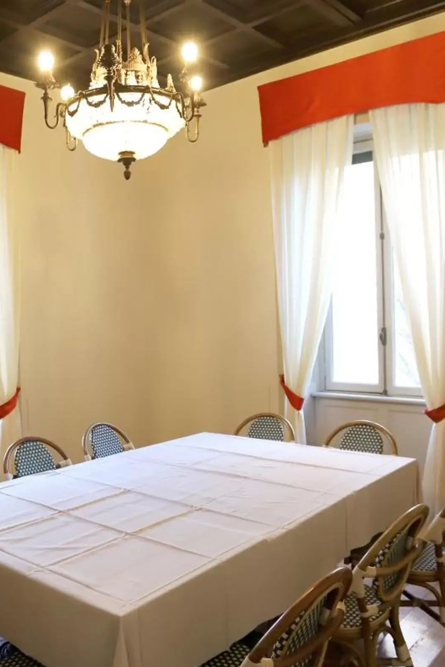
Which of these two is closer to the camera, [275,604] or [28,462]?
[275,604]

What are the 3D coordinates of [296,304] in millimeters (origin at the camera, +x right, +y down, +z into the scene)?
(534, -214, 4779)

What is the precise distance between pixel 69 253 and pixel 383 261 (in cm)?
245

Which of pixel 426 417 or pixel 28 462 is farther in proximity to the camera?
pixel 426 417

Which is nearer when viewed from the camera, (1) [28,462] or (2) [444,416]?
(1) [28,462]

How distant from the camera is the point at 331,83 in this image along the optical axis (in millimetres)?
4520

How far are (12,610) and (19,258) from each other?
3.31 metres

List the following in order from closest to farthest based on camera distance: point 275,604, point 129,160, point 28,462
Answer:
point 275,604 → point 129,160 → point 28,462

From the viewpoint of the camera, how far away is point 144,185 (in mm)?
5752

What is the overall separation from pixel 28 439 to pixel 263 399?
2.23m

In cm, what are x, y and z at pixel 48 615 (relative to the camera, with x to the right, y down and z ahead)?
(-49, 79, 169)

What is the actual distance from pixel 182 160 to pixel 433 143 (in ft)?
7.09

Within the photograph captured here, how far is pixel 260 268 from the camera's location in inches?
199

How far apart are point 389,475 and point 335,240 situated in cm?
214

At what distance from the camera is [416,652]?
2804mm

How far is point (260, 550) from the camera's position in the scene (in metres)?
2.04

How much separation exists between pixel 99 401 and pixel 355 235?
8.20 feet

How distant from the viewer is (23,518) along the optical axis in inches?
88.4

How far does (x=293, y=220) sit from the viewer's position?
478 cm

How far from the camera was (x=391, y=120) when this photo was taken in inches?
170

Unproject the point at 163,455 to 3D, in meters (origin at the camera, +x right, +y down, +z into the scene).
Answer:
(-0.32, 0.65, 3.27)

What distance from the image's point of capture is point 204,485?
2689mm

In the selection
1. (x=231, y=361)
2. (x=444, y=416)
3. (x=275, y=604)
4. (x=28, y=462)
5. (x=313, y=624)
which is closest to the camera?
(x=313, y=624)
